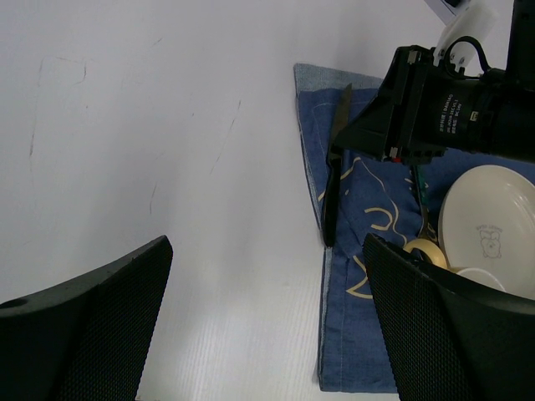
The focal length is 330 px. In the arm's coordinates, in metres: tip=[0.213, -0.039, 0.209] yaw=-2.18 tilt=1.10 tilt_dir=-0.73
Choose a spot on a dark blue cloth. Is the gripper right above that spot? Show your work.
Dark blue cloth: at (378, 202)
Going straight down, the gripper lands at: (223, 258)
Gap right in the picture ≈ 0.166 m
Gap up in the picture ≈ 0.061 m
Picture right, in the arm's axes = (cos(yaw), sin(yaw)) = (cos(-2.18), sin(-2.18)) = (-0.572, -0.820)
Picture up, in the arm's axes = (-sin(yaw), cos(yaw)) = (0.820, -0.572)
Move = gap right × picture right + gap up × picture up = 0.166 × (-0.572, -0.820) + 0.061 × (0.820, -0.572) = (-0.045, -0.171) m
New position = tip + move = (0.213, -0.039) + (-0.045, -0.171) = (0.168, -0.210) m
Length of the move = √((-0.045)² + (-0.171)²) = 0.177 m
Lined up (within 0.02 m)? 0.177 ≥ 0.02, so no
